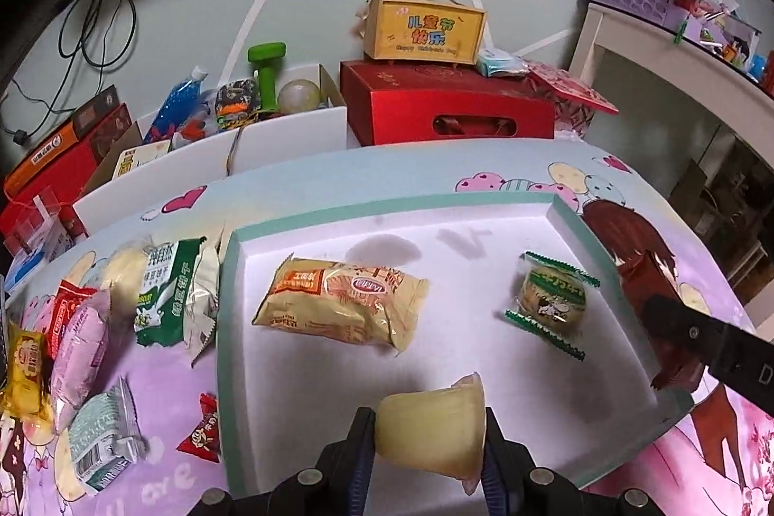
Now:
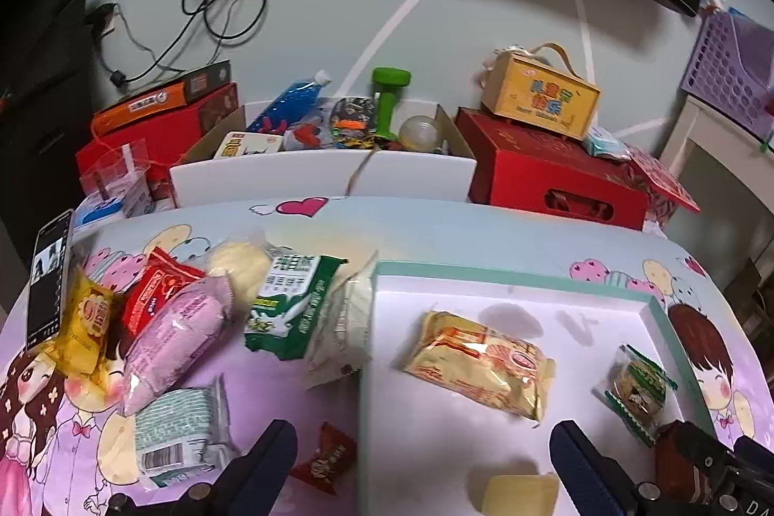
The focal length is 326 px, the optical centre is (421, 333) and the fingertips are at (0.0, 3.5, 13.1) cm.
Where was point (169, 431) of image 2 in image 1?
[89, 436]
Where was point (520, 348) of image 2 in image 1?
[366, 273]
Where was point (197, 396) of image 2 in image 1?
[103, 398]
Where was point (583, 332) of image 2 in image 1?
[472, 246]
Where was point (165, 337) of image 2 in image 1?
[67, 355]
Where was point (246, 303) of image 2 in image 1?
[135, 304]
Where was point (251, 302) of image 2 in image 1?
[137, 302]
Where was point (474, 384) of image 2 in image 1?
[326, 322]
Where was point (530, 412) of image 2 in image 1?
[388, 339]
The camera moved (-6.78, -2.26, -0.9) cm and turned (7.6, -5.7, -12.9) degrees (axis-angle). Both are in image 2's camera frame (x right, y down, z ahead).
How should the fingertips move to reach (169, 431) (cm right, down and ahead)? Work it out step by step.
Match in image 1: (89, 436)
Lens distortion: too large to triangulate
Depth by eye ≈ 14.0 cm
Right of the camera ≈ -14.6 cm
Down from the camera ≈ 5.6 cm
Offset = (right, down, depth) - fingertips = (-14.6, 5.6, 14.0) - (0.0, 3.5, 13.1) = (-14.6, 2.1, 0.9) cm
Between the fingers? no
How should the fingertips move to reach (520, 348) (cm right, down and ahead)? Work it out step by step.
Match in image 1: (366, 273)
Lens distortion: small
Corrected for the turn = (366, 273) rotated by (-7.6, 5.7, 12.9) degrees = (409, 310)
Parallax in x = 409 - 520 = -111 px
Pixels from centre = 409 - 421 = -12 px
Depth = (focal length · move right - pixels from centre · move ahead) / parallax = (326 · (-6.78) - (-12) · (-0.9)) / (-111) = (-2210.28 - 10.8) / (-111) = -2221.08 / (-111) = 20.0 cm
Right of the camera ≈ 6.3 cm
Down from the camera ≈ 0.9 cm
Offset = (right, down, depth) - fingertips = (6.3, 0.9, 20.0) - (0.0, 3.5, 13.1) = (6.3, -2.6, 6.9) cm
Between the fingers? no
